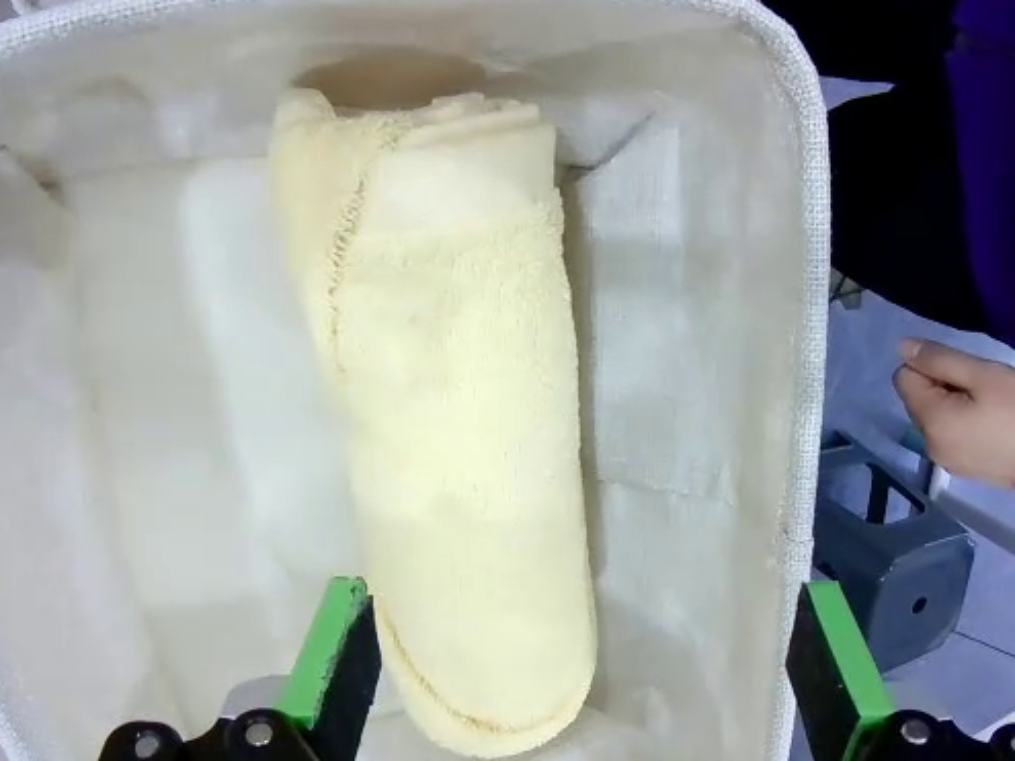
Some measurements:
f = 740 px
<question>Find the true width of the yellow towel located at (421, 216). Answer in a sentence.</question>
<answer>The estimated width of the yellow towel located at (421, 216) is 66mm.</answer>
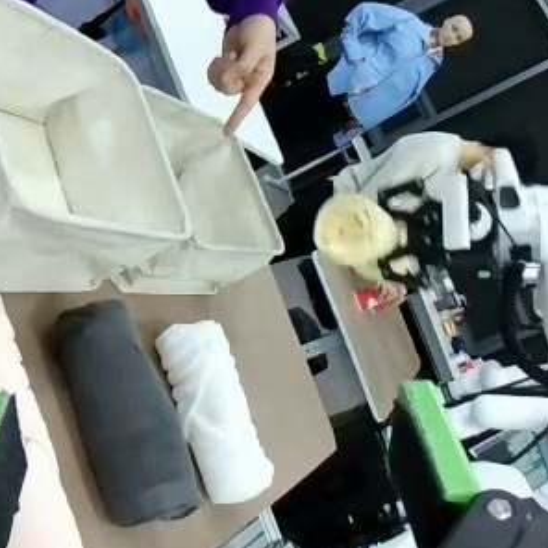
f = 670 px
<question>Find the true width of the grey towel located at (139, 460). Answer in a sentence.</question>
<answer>The estimated width of the grey towel located at (139, 460) is 86mm.</answer>
